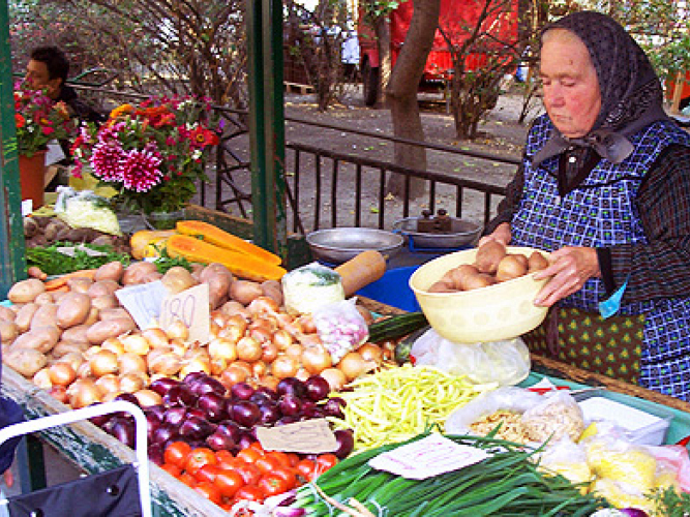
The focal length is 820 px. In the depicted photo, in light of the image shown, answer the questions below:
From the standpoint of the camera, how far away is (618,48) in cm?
255

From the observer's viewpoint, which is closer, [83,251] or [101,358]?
[101,358]

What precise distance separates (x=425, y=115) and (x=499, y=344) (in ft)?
45.2

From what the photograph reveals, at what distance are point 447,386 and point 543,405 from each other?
388 millimetres

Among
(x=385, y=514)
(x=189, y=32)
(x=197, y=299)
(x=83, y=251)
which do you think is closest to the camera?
(x=385, y=514)

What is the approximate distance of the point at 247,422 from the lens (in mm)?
2293

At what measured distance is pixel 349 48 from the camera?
59.4 ft

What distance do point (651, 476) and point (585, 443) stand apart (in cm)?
17

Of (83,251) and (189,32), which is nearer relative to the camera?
(83,251)

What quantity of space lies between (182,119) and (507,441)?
310 cm

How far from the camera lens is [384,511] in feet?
5.46

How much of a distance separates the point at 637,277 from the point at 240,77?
28.7ft

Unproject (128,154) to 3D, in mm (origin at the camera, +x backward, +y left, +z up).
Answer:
(-4082, 1074, 517)

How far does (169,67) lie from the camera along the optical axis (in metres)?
11.1

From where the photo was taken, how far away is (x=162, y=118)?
14.2ft

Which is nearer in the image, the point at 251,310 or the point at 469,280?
the point at 469,280

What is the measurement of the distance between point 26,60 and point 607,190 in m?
12.9

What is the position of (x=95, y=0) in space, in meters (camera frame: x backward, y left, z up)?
(-9.44, 2.86, 2.96)

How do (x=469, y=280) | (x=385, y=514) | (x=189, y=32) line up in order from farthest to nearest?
(x=189, y=32), (x=469, y=280), (x=385, y=514)

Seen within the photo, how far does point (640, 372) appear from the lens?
269cm

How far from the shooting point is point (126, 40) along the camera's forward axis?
11.1 metres

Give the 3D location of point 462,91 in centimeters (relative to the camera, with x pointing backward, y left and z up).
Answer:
(-1261, -183, 259)

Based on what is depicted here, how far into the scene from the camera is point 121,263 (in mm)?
3749
